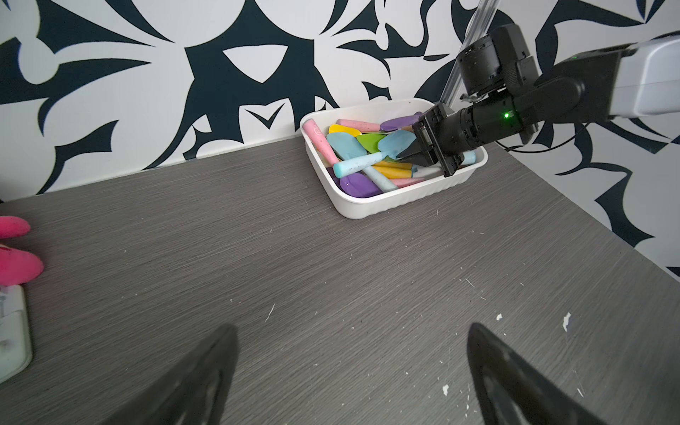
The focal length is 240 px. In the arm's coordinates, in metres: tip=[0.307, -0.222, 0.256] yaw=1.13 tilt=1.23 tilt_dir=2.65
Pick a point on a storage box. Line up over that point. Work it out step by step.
Storage box: pixel (352, 207)
Where the gripper would land: (320, 407)
Gap right in the picture ~ 0.034 m
Gap up in the picture ~ 0.237 m
Picture right, in the arm's axes = (cos(yaw), sin(yaw)) = (cos(1.13), sin(1.13)) = (0.427, 0.904)
Picture up, in the arm's axes = (-sin(yaw), cos(yaw)) = (-0.904, 0.427)
Move = gap right * picture right + gap up * picture up = 0.034 * (0.427, 0.904) + 0.237 * (-0.904, 0.427) = (-0.200, 0.132) m
Goal = tip + move = (0.307, -0.222) + (-0.200, 0.132) = (0.107, -0.090) m
Distance to move = sqrt((-0.200)**2 + 0.132**2) = 0.240 m
Lined up already (within 0.02 m)? 0.240 >= 0.02, so no
